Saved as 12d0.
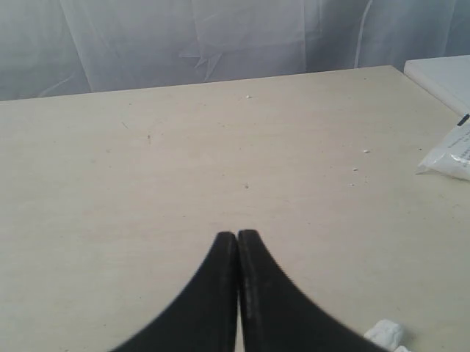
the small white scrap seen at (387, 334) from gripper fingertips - 0.192 metres
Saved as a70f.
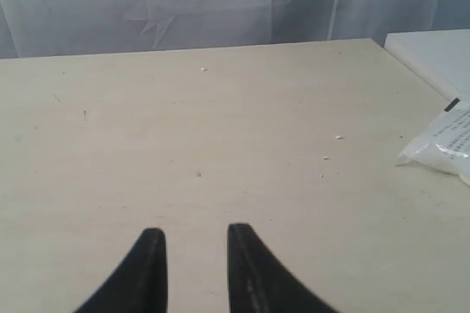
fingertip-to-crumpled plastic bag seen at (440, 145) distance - 0.369 metres
